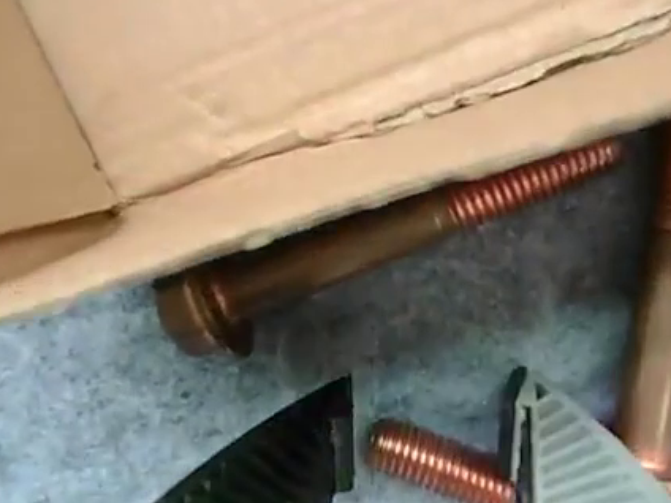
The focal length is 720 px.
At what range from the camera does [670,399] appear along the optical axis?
4.00 inches

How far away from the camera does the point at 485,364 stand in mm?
110

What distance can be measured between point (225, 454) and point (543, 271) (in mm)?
54

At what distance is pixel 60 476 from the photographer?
12.2 cm

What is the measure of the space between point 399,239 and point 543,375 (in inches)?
1.28

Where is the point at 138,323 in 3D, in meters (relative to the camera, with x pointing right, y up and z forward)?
(-0.031, -0.011, 0.115)

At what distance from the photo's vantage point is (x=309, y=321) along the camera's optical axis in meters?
0.11

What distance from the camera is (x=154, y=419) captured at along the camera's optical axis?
4.64 inches

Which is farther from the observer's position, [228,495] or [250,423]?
[250,423]

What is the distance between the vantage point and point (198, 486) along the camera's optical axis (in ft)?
0.32

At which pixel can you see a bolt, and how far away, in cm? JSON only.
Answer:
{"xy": [439, 465], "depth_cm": 11.1}

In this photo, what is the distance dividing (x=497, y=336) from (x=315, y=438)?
1.25 inches

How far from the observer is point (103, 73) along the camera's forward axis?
0.343 ft

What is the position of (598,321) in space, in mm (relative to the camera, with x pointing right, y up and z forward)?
(40, -11, 107)

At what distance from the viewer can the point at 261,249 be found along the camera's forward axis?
106 millimetres

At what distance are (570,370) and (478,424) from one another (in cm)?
1.7

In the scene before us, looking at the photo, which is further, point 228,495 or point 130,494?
point 130,494

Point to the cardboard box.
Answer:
(358,70)

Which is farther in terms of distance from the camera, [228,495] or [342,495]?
[342,495]
